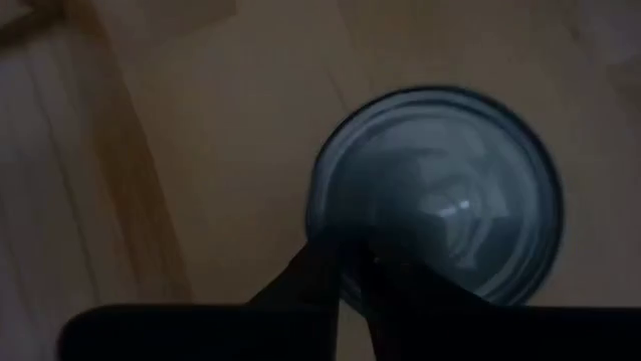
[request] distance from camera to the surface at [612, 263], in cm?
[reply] 12.9
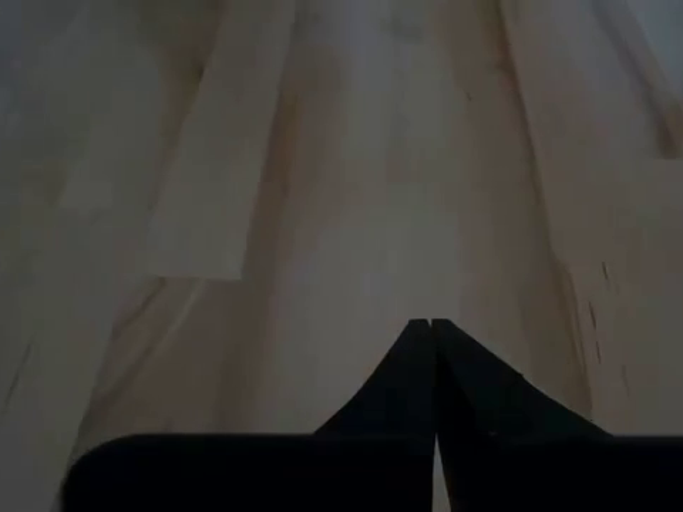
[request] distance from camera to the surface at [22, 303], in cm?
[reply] 19.6
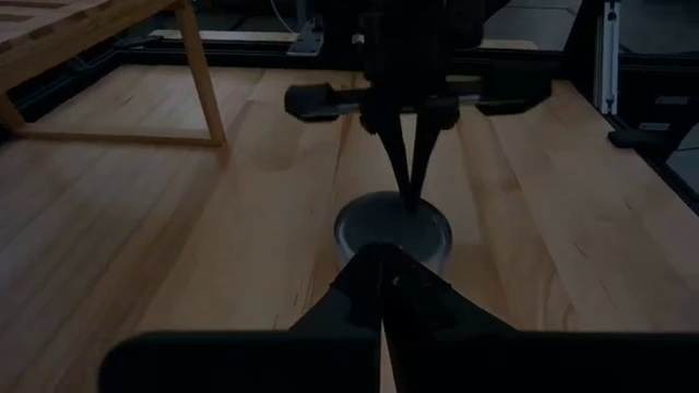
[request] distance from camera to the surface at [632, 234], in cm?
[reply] 30.2
